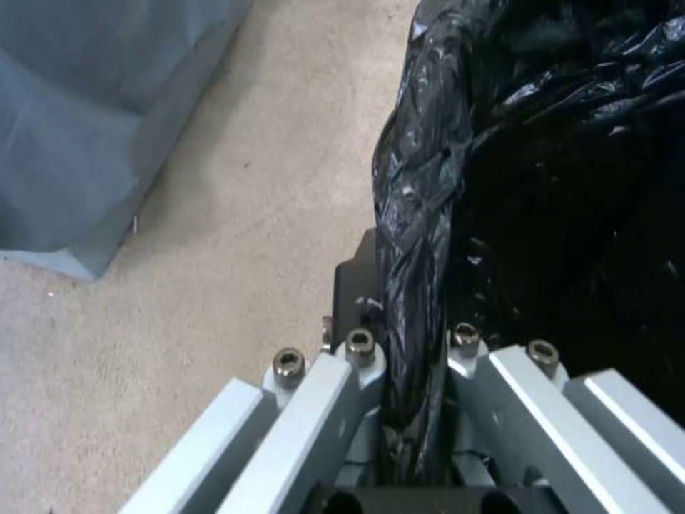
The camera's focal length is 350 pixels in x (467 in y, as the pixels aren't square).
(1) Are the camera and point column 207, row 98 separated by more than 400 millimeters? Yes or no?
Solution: yes
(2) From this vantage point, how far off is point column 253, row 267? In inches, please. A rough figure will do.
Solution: 19 inches
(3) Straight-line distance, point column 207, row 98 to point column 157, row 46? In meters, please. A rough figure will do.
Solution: 0.21 meters
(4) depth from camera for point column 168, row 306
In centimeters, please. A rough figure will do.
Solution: 46 centimeters
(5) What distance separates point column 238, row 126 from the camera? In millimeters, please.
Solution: 595 millimeters
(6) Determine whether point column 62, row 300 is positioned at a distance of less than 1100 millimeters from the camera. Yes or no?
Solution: yes
